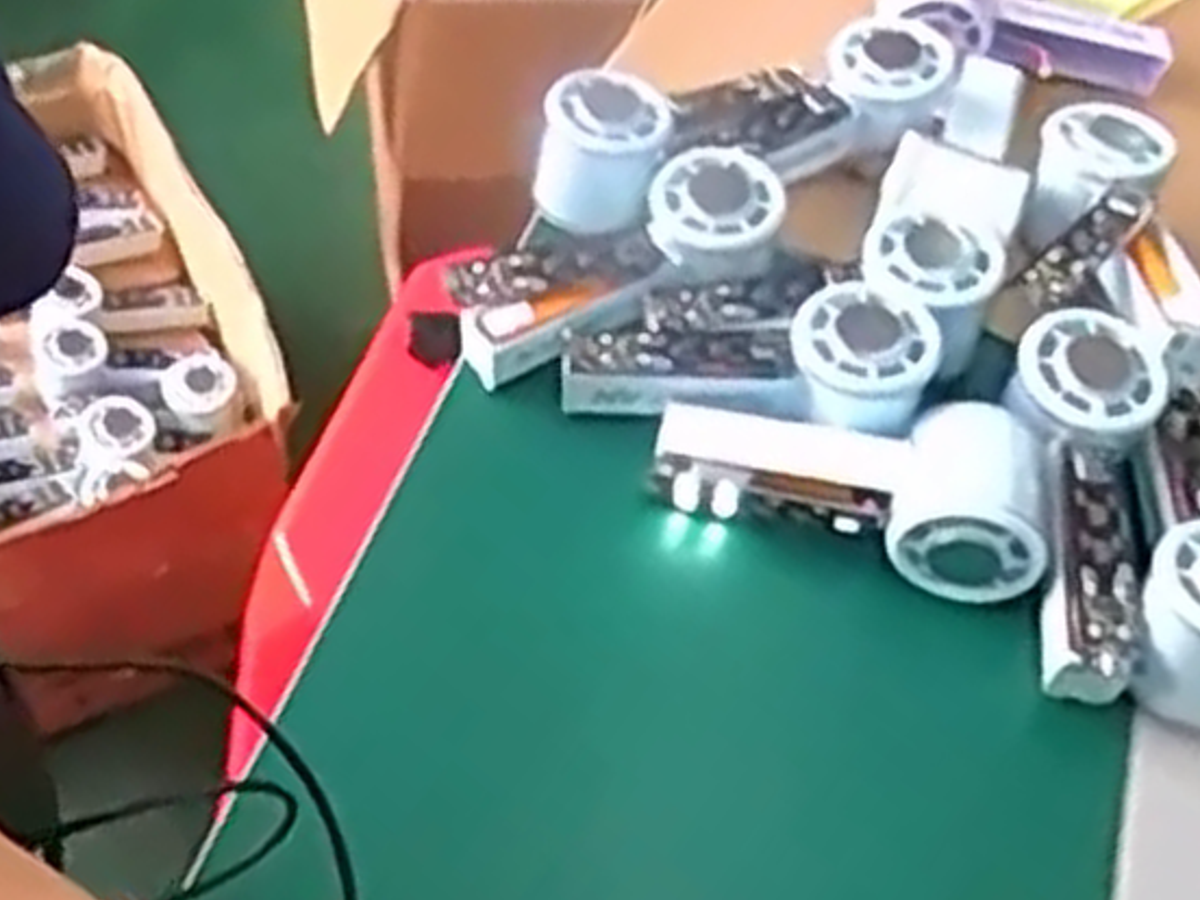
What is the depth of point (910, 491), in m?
0.65
